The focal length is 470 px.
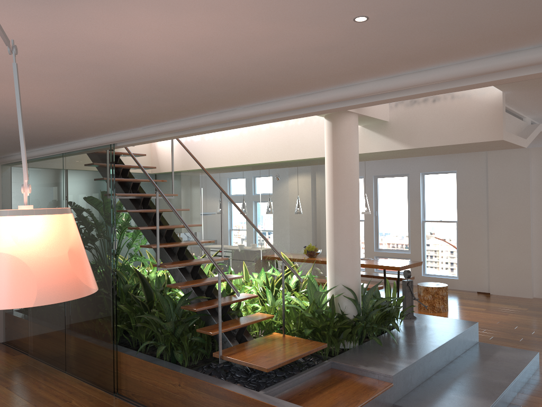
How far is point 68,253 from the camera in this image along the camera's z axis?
4.02 feet

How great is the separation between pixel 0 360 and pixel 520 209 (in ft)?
27.2

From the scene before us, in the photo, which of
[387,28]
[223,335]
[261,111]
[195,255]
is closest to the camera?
[387,28]

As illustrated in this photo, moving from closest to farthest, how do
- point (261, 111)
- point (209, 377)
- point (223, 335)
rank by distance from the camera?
point (261, 111)
point (209, 377)
point (223, 335)

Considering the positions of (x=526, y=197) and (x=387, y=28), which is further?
(x=526, y=197)

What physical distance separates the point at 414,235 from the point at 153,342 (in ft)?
23.0

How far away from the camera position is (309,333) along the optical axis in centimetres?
438

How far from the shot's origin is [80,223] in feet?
15.2

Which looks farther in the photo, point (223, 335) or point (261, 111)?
point (223, 335)

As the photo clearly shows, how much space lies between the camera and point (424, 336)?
4709mm

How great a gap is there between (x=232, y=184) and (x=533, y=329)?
4.54 m

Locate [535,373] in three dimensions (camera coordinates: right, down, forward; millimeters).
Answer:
(2616, 1684, 4644)

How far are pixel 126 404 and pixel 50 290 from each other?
11.0 feet

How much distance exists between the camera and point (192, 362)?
13.5 feet

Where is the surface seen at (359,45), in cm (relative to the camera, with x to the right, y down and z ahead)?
(36, -64, 191)

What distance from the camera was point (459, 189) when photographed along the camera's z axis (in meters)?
9.18

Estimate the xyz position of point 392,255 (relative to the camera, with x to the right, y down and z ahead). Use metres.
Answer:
(2.62, 1.12, 10.11)

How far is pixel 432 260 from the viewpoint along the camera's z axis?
9.62 m

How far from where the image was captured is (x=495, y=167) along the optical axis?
863 centimetres

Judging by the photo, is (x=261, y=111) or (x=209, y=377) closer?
(x=261, y=111)

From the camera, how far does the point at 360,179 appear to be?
1074 centimetres

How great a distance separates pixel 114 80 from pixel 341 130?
8.35 feet

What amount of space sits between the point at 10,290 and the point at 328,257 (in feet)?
12.0
